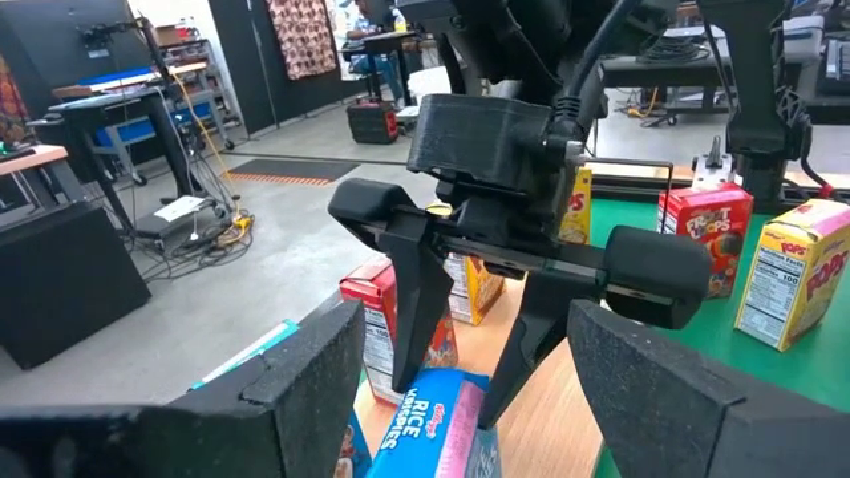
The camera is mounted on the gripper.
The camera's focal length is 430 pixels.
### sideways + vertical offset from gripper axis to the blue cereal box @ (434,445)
Left by 8 mm, then down by 84 mm.

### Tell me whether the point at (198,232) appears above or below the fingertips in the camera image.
Above.

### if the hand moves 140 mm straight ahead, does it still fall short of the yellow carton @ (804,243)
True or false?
True.

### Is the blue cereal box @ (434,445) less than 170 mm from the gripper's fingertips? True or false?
True.

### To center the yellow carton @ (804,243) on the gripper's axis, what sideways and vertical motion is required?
Right by 296 mm, then down by 64 mm.

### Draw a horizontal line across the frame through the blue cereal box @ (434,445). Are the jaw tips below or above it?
Above.

